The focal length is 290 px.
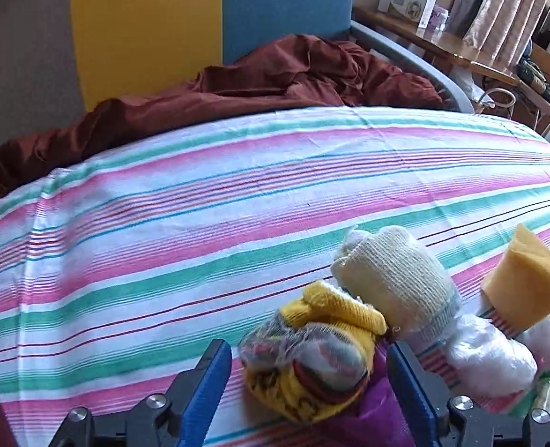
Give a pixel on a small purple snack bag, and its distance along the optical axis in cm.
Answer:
(371, 427), 9.8 cm

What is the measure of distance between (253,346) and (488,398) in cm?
16.0

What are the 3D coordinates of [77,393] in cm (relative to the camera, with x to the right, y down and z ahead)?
(-12.5, 9.4, 12.1)

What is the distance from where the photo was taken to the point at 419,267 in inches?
5.65

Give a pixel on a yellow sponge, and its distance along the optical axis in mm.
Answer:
[530,282], 131 mm

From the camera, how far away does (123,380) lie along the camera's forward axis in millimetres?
130

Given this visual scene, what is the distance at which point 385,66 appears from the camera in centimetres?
50.3

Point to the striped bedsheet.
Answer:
[169, 230]

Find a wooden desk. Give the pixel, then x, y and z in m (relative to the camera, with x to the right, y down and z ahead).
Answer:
[450,48], at (0.534, -0.605, 0.684)

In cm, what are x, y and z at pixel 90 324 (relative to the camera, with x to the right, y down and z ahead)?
(-12.0, 5.8, 14.9)

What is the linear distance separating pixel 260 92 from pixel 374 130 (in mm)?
166

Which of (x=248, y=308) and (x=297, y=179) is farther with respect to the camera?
(x=297, y=179)

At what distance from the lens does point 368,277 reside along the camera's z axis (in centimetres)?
14.7

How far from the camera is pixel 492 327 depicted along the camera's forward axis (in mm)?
128

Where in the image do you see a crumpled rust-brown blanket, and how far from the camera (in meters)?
[263,80], 0.381 meters

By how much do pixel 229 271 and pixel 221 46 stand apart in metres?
0.68

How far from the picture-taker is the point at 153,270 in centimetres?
17.5

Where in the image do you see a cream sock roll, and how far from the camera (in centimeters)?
(399, 282), 14.1 centimeters

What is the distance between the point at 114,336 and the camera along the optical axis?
0.15m

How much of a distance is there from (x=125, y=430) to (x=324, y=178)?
0.22 metres

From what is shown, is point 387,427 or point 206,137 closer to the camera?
point 387,427

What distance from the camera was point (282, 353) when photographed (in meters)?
0.11

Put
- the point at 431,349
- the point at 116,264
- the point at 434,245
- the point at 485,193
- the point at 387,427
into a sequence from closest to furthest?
the point at 387,427 → the point at 431,349 → the point at 116,264 → the point at 434,245 → the point at 485,193
